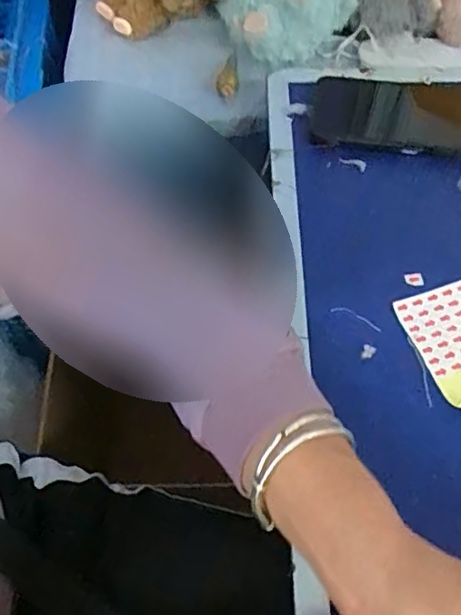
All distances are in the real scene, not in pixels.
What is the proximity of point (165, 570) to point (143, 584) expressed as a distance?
0.080 feet

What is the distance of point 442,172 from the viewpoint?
0.491 metres

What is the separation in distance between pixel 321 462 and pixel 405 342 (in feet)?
0.478

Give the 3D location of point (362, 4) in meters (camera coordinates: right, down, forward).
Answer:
(0.129, -0.296, 0.598)

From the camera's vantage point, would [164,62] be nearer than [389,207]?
No

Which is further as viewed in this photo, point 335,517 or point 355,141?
point 355,141

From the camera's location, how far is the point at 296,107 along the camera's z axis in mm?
526

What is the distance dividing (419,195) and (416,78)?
14.2 centimetres

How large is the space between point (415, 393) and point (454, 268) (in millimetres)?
109

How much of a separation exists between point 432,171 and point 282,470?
0.306 metres

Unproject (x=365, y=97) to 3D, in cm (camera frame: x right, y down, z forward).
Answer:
(11.8, -18.3, 53.2)

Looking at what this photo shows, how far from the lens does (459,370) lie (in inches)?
15.72

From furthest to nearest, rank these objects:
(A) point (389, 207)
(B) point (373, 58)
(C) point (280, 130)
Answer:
(B) point (373, 58)
(C) point (280, 130)
(A) point (389, 207)

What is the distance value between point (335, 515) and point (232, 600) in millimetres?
269

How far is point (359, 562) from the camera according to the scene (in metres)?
0.266

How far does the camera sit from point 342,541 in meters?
0.273

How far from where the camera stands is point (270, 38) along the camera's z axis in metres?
0.584

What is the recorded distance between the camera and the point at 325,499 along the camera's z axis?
0.944ft

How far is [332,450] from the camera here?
306mm

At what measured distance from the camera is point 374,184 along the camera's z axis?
0.491 m

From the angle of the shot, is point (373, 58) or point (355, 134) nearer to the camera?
point (355, 134)

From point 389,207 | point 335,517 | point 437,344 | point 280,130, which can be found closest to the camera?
point 335,517

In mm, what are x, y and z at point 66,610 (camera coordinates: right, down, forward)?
(-124, 230, 453)
